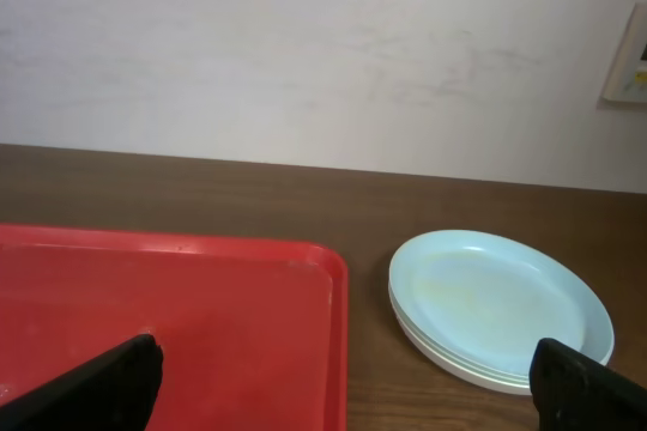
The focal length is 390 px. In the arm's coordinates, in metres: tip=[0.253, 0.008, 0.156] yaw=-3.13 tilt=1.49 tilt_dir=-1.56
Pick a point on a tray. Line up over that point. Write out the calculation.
Tray: at (236, 299)
Where the gripper would land: below the image
Error right in the image ≈ -0.089 m
Error up in the image ≈ 0.198 m
Image right, in the arm's axes = (cos(yaw), sin(yaw)) = (cos(-3.13), sin(-3.13)) = (-1.000, -0.012)
Image up, in the arm's axes = (-sin(yaw), cos(yaw)) = (0.012, -1.000)
Move = error right · image right + error up · image up = -0.089 · (-1.000, -0.012) + 0.198 · (0.012, -1.000) = (0.091, -0.197) m
Goal = tip + move = (0.253, 0.008) + (0.091, -0.197) = (0.344, -0.189) m
Length of the move = √(0.091² + (-0.197)²) = 0.217 m
Lined up to begin with (within 0.02 m)? 0.217 ≥ 0.02, so no
